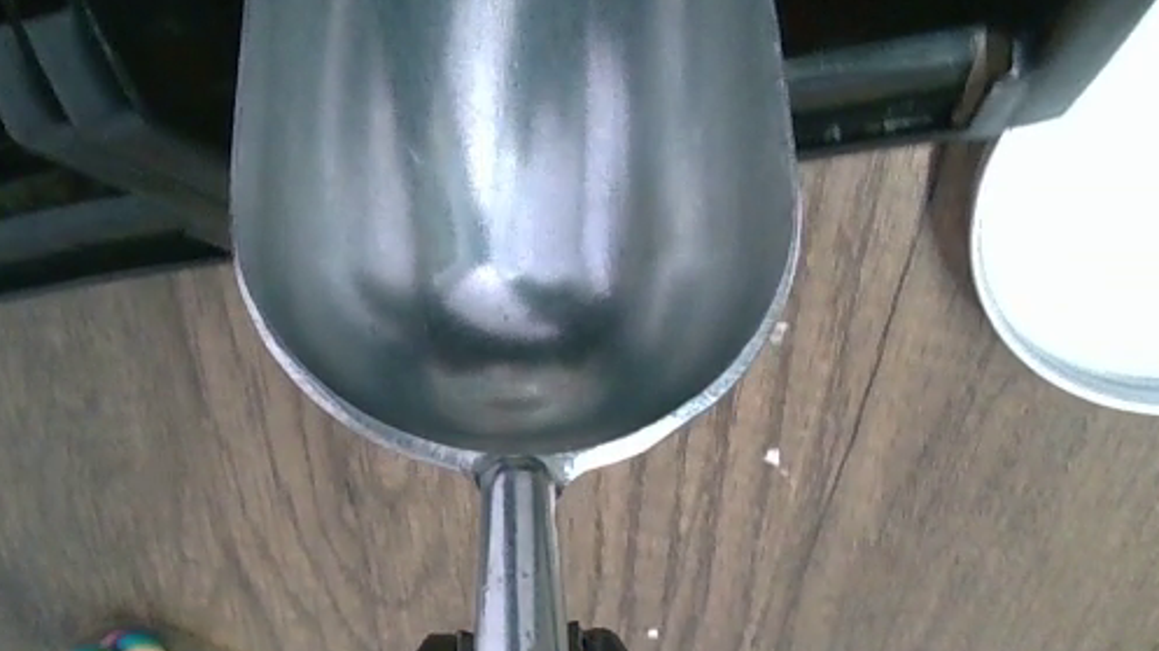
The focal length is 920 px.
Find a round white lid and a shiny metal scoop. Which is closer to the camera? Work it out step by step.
Round white lid: at (1111, 236), depth: about 16.7 cm
Shiny metal scoop: at (516, 187), depth: about 8.3 cm
Compare the depths: 8.3 < 16.7
Answer: shiny metal scoop
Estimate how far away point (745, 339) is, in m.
0.09
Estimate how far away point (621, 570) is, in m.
0.24
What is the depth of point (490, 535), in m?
0.08
